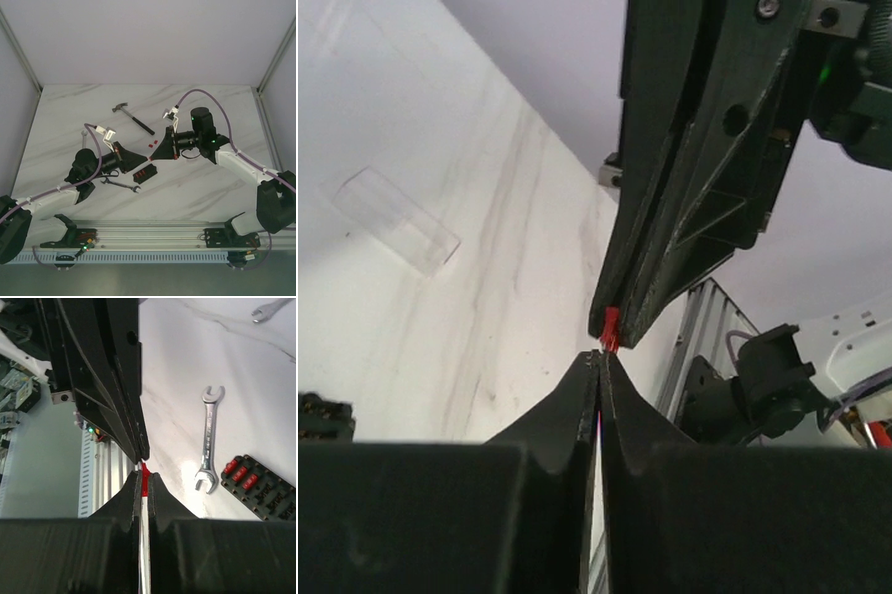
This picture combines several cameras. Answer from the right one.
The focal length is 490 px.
Please report the left/right offset of the small red plastic fuse at pixel [609, 326] from the gripper. Say it as you would aloud.

Ten millimetres right.

Depth estimate for the small red plastic fuse at pixel [609, 326], please. Say it as you would aloud.

One hundred fifty-nine millimetres.

